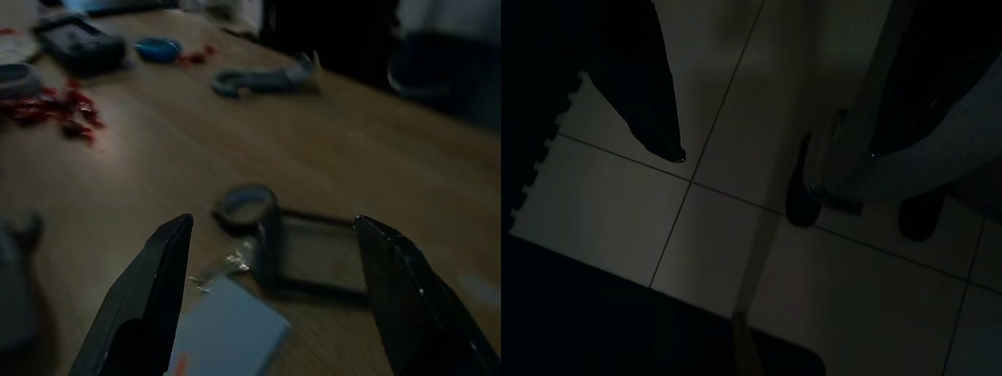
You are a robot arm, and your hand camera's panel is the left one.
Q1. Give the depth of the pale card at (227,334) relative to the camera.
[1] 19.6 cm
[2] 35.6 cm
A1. [1]

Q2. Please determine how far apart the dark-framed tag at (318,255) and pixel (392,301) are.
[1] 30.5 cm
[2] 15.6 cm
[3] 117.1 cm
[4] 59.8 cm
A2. [2]

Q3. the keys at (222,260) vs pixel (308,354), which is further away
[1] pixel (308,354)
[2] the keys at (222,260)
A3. [2]

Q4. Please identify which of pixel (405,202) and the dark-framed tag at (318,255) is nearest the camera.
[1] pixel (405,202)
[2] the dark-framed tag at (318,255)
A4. [2]

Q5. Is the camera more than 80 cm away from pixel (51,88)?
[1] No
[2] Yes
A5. [1]

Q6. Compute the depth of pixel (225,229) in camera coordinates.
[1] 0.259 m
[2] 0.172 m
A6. [1]

